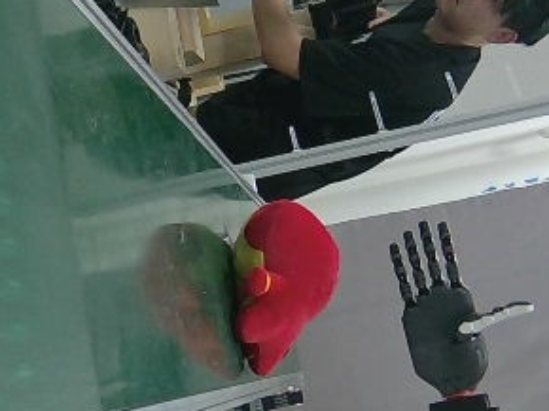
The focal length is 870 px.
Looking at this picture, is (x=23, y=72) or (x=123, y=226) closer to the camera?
(x=23, y=72)

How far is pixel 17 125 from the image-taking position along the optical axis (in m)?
0.395

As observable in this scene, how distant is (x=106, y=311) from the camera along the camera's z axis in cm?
47.2

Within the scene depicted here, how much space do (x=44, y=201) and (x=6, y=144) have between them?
4.1 centimetres

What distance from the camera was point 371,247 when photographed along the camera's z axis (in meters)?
1.729

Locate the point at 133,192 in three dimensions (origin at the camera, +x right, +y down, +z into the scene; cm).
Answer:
(-9.6, -0.9, 58.8)

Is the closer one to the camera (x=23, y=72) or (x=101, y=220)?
(x=23, y=72)

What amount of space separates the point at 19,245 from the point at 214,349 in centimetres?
42.6

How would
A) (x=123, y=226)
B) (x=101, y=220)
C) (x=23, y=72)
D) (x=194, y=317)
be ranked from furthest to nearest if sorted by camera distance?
(x=194, y=317) > (x=123, y=226) > (x=101, y=220) > (x=23, y=72)

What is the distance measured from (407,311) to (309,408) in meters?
0.421

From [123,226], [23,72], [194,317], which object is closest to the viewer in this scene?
[23,72]

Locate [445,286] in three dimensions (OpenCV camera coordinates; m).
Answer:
(0.258, 0.125, 1.362)

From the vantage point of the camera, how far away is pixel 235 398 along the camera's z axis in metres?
0.830

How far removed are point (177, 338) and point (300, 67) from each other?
1.349 meters

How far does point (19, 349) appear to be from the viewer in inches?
13.50

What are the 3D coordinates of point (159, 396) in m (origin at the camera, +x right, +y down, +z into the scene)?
(-0.073, 0.122, 0.546)

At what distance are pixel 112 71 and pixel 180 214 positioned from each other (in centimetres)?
17.7

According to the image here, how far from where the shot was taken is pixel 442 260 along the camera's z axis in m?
1.648

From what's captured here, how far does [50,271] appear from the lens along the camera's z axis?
0.397 m

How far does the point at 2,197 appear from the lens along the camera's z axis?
35.9 centimetres

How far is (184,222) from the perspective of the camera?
74.8cm

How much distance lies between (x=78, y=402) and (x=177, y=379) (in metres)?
0.210
